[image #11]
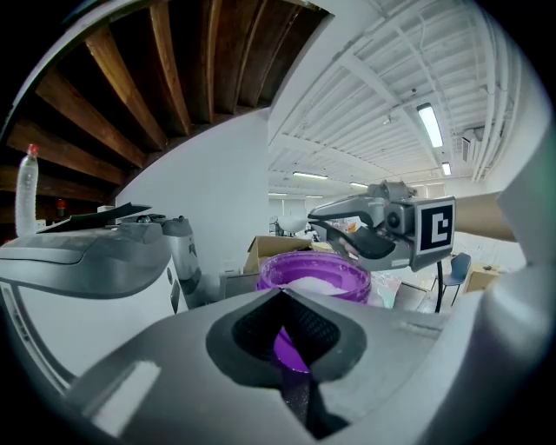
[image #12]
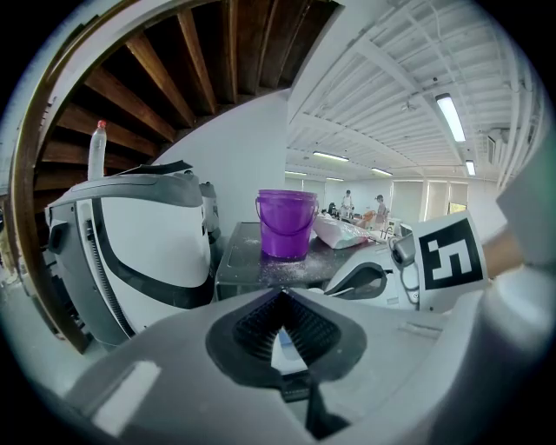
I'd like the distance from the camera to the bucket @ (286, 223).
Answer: 0.301 meters
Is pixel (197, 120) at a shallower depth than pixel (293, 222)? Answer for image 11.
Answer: no
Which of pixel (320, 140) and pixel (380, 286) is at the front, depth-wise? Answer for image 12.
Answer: pixel (380, 286)
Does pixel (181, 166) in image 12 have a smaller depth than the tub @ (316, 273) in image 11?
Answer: no
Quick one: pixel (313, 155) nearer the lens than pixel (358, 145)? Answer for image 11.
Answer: no
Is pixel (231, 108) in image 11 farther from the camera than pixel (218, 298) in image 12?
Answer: yes
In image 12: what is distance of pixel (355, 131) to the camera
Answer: 2.262 meters
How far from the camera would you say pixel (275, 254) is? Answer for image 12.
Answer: 0.326 meters
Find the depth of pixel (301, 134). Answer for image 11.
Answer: 2.090 meters
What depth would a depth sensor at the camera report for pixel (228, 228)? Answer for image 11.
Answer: 1.345 meters
